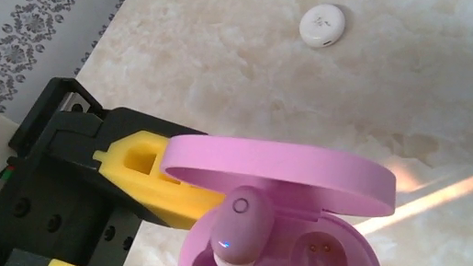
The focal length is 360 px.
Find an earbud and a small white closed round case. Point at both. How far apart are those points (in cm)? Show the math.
Earbud: pixel (242, 222), depth ≈ 9.2 cm
Small white closed round case: pixel (322, 26), depth ≈ 38.7 cm
Offset in the image plane ≈ 17.4 cm
Depth offset = 38.7 − 9.2 = 29.5 cm
Total distance = √(offset in the image plane² + depth offset²) = √(17.4² + 29.5²) = 34.2 cm
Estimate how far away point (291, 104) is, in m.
0.396
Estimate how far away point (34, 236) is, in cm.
12.5
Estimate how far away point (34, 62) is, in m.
0.606
